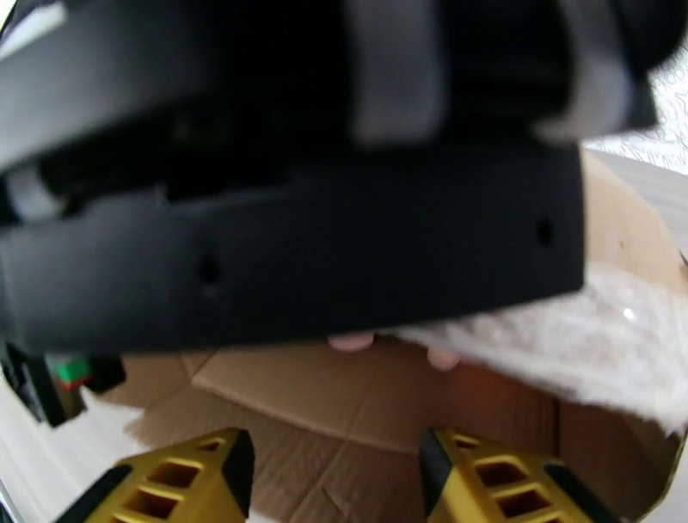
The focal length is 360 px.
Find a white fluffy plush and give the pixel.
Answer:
[593, 345]

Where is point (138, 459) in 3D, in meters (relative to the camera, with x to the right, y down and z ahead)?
(-0.046, 0.045, 0.063)

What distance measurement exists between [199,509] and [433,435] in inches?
2.28

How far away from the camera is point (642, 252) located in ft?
0.858

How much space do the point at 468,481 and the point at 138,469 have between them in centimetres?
7.0

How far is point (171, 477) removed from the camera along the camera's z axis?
0.217 feet

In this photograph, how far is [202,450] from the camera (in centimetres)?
7.3

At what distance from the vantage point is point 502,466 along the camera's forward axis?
6.8 cm

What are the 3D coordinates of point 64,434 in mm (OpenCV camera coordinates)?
(-301, 186, 264)

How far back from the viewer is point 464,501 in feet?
0.184

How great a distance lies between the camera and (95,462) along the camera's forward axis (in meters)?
0.241

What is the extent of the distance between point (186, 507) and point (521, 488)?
67mm

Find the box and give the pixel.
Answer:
(344, 405)

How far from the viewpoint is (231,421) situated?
0.163 metres

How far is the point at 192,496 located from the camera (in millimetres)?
54
